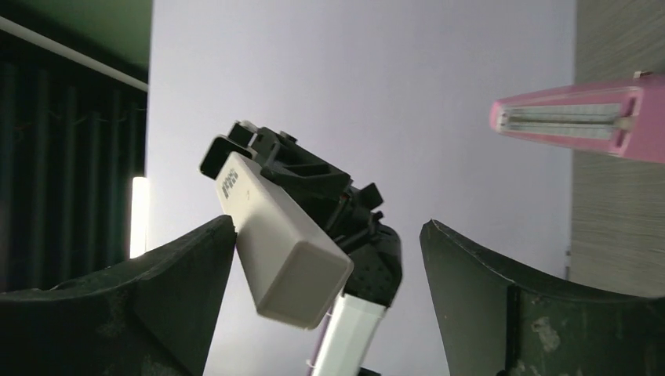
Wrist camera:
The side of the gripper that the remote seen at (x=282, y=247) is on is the left.
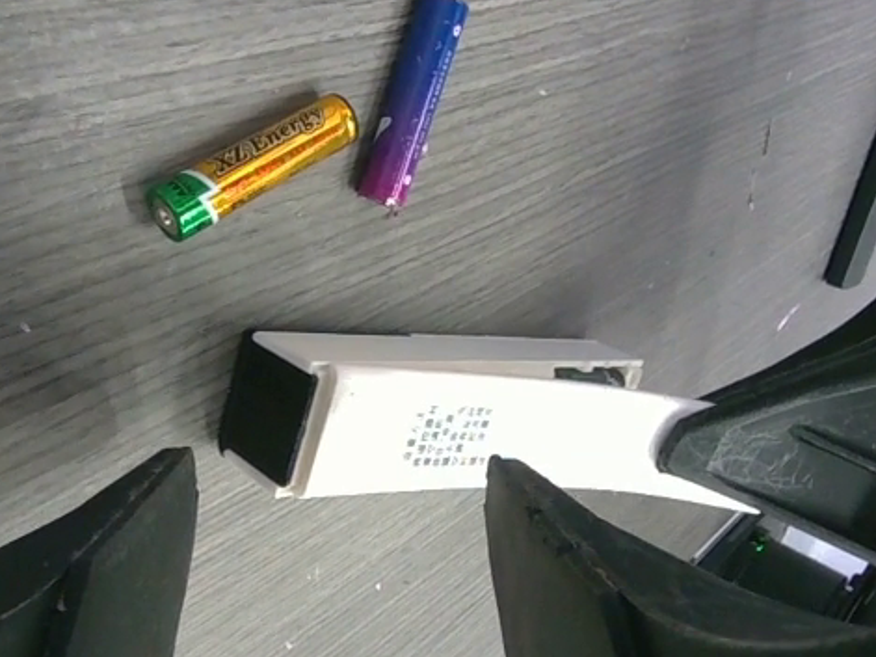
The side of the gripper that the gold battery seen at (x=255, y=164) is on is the left.
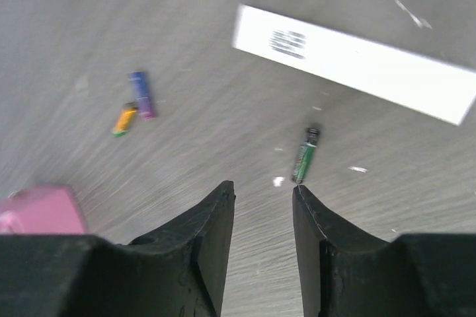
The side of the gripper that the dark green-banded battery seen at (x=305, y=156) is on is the right.
